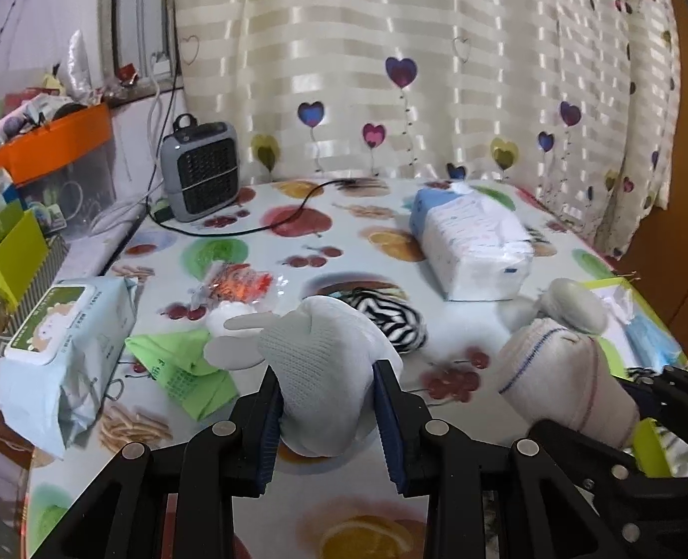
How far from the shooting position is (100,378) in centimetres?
17.4

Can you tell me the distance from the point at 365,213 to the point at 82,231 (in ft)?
1.581

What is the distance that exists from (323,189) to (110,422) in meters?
0.443

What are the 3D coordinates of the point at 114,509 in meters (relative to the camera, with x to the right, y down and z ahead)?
(-0.054, 0.055, 0.042)

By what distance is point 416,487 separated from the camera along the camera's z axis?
0.065 meters

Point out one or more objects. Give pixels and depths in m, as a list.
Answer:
- green pouch [183,364]: 0.198 m
- rolled white sock [327,364]: 0.095 m
- wipes pack [68,349]: 0.143 m

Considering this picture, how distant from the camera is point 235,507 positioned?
0.455 feet

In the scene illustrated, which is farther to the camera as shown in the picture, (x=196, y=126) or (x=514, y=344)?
(x=196, y=126)

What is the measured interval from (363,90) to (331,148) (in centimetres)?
12.4

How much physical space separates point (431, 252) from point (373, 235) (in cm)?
9.1

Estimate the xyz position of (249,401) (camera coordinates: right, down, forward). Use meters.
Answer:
(-0.030, 0.039, 0.089)

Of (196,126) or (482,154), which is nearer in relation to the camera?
(196,126)

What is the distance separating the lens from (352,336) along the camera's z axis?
0.352 ft

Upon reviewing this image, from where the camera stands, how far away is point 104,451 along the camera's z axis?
0.479 ft

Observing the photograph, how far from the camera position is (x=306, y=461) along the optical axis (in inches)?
6.62

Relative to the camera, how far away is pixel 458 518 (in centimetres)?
4.6

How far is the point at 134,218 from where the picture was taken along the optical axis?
1.428ft

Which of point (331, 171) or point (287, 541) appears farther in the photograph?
point (331, 171)
